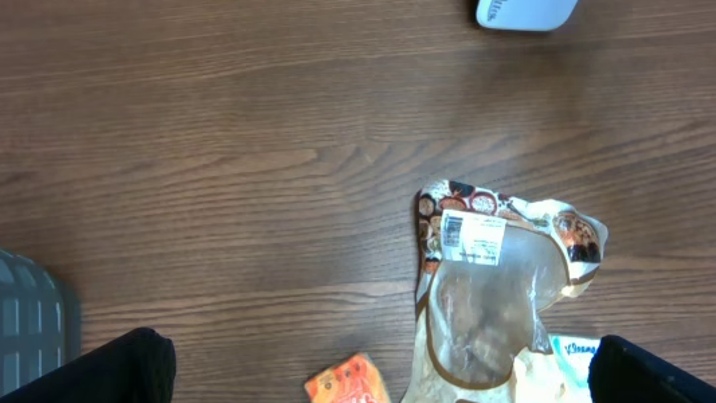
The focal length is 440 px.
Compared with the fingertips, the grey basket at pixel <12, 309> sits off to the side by 8.7 inches to the left.
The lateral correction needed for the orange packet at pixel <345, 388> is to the left.
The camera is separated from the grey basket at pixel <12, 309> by 10.3 inches.
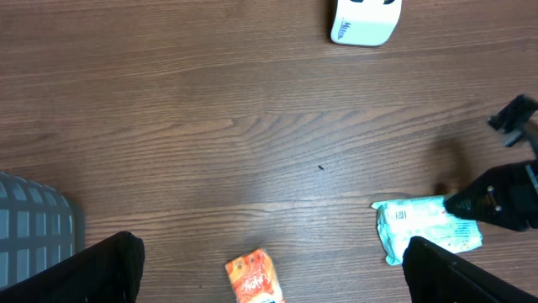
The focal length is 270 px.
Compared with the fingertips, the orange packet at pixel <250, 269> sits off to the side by 0.9 inches to the left.
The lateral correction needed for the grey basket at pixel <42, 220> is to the left.
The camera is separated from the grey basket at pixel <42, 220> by 10.3 inches.
